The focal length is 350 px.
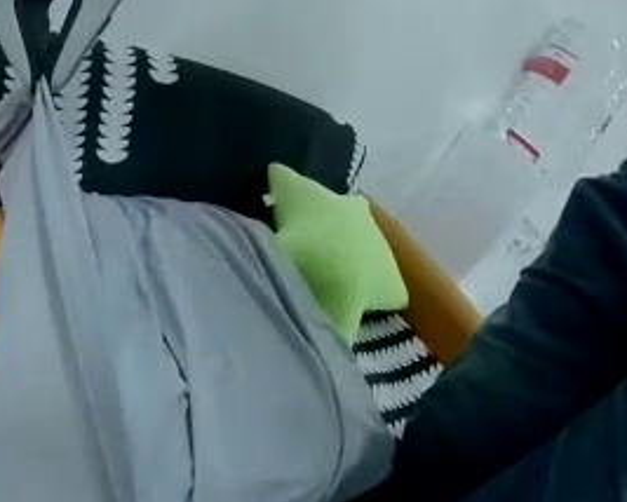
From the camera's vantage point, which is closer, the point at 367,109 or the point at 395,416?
the point at 395,416

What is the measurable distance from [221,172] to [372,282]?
1.013ft

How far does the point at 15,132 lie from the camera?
37.6cm

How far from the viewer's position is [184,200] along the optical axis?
0.604 metres

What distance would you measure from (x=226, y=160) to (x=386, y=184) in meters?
0.577

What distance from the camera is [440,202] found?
1.204 metres

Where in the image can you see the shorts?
(139, 374)

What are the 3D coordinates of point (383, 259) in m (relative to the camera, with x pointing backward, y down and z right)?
(-0.684, 0.012, 0.121)

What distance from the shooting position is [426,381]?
2.141 feet

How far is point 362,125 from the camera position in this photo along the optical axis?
932 millimetres

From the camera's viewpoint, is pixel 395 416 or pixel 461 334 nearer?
pixel 395 416

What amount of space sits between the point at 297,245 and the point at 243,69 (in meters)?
0.338

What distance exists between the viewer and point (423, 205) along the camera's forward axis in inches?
48.48

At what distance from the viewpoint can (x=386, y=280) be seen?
67.1 cm

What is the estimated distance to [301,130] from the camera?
29.58 inches

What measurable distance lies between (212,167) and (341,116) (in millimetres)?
371

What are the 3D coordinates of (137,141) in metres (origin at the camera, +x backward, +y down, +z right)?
(-0.516, -0.179, -0.243)

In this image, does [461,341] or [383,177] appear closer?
[461,341]
